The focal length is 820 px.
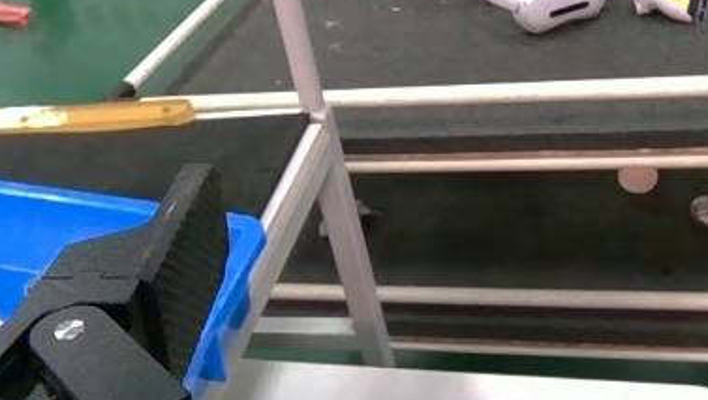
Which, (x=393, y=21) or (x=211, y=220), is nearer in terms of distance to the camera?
(x=211, y=220)

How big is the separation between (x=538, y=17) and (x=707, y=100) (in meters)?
0.35

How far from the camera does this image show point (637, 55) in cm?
117.4

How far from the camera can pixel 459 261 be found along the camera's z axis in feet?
4.64

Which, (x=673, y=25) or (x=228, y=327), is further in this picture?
(x=673, y=25)

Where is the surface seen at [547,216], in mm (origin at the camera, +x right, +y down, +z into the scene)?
(352, 30, 1459)

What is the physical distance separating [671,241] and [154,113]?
937mm

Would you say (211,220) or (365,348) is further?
(365,348)

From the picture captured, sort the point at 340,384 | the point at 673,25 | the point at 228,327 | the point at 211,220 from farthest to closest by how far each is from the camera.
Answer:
the point at 673,25, the point at 340,384, the point at 228,327, the point at 211,220

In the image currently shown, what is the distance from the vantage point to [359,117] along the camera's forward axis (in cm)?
119.7

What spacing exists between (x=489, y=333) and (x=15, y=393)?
50.75 inches

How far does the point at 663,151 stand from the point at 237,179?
619 millimetres

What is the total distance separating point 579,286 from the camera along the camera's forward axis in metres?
1.33

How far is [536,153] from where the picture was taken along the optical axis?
1.11 m

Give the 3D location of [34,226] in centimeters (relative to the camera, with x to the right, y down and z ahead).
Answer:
(-22.3, 1.7, 60.4)

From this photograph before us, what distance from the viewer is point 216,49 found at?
139.5 centimetres

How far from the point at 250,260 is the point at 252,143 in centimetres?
26.4

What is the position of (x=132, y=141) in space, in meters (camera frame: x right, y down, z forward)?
(-0.204, -0.056, 0.786)

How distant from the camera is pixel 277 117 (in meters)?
0.80

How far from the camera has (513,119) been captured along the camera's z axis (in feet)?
3.67

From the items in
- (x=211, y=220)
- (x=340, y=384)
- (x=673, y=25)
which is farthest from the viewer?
(x=673, y=25)

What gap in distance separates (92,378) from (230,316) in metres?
0.43

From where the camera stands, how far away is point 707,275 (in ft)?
4.27
